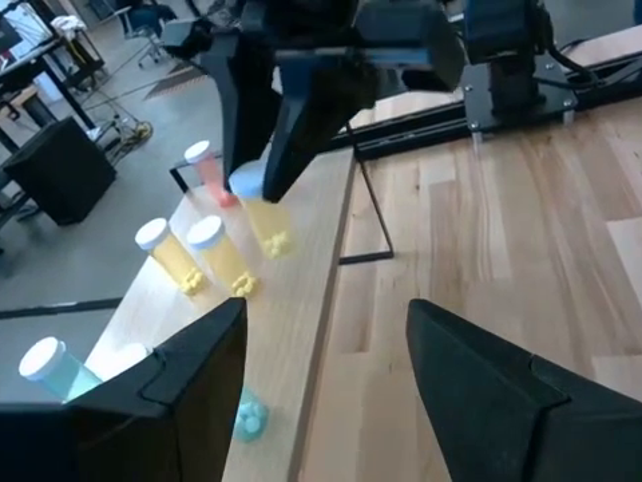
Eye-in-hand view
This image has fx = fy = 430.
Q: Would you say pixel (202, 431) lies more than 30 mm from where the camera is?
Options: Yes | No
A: Yes
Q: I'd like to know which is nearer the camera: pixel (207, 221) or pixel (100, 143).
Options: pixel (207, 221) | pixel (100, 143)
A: pixel (207, 221)
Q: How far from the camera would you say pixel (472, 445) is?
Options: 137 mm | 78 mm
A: 78 mm
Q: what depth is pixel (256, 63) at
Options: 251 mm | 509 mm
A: 251 mm
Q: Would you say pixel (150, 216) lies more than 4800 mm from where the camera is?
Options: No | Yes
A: No
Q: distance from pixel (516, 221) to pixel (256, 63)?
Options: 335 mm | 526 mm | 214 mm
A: 335 mm
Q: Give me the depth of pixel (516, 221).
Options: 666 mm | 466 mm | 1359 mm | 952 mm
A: 466 mm
